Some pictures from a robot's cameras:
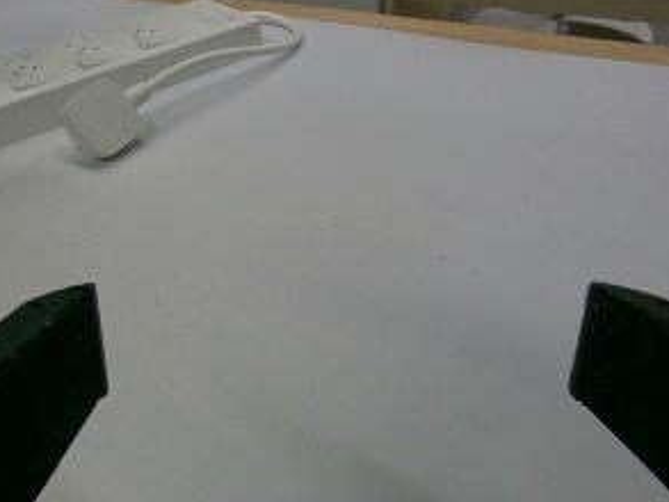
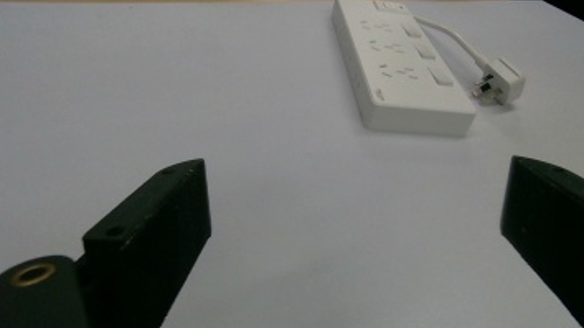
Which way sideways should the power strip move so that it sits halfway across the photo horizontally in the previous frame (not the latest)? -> right
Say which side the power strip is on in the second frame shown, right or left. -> right
